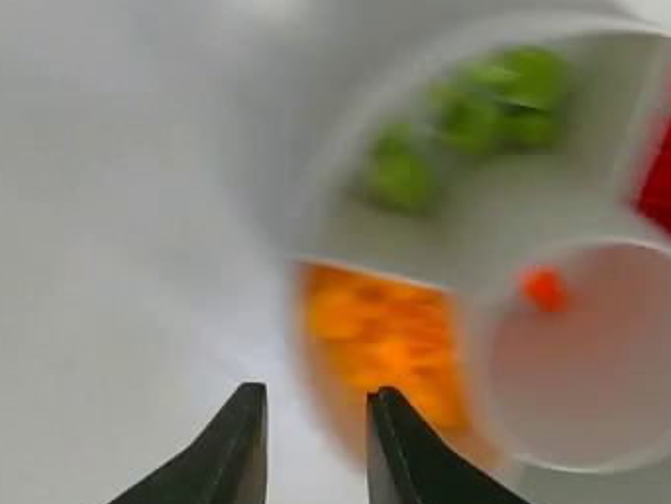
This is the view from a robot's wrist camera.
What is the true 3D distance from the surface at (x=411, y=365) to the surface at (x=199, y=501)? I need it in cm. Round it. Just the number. 15
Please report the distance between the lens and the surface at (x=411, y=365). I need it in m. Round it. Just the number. 0.23
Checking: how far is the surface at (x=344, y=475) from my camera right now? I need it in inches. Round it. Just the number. 13
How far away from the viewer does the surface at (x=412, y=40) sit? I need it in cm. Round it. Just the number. 27
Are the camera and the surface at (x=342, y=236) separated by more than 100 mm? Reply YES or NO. YES
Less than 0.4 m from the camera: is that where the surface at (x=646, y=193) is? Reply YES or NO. YES
